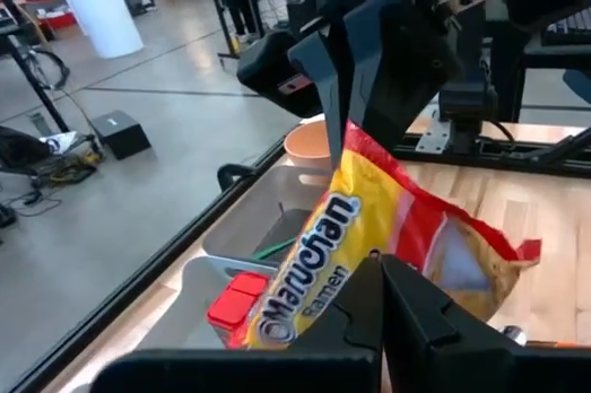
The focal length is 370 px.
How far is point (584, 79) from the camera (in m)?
1.658
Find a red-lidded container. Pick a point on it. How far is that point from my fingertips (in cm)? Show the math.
Where the fingertips would meet: at (378, 270), depth ≈ 11.0 cm
Red-lidded container: at (229, 311), depth ≈ 36.3 cm
Forward = object depth − fingertip depth = 36.3 − 11.0 = 25.3 cm
Right of the fingertips ≈ -12.4 cm
Down from the fingertips ≈ 8.5 cm
Distance = √(forward² + right² + down²) = √(25.3² + (-12.4)² + 8.5²) = 29.4 cm
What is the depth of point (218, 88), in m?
4.108
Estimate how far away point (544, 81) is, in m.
3.051
